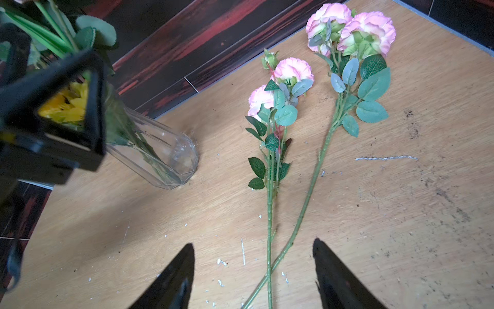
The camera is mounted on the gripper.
[request] If the hand sits mid-frame, which side of it, left or right, has more room to spare because of the vase?
[reply] right
[request] Is nudging the vase to the right in the camera frame the way to close the gap between it and the gripper?
[reply] yes
